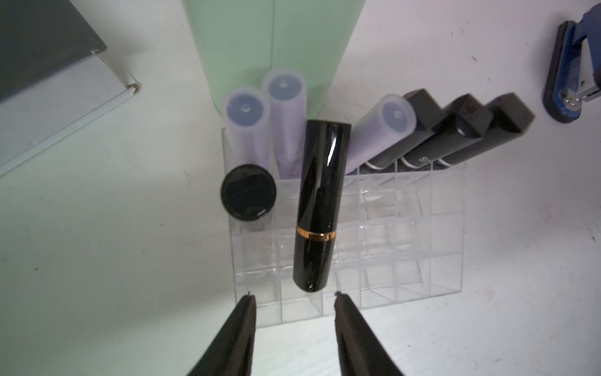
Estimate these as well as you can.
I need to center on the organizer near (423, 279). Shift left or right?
right
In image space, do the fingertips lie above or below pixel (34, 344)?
above
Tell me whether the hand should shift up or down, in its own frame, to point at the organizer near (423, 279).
down
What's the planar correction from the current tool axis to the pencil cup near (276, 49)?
left 0.009 m, then up 0.096 m
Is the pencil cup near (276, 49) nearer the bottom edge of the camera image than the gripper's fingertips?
no
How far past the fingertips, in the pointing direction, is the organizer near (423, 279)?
0.060 m
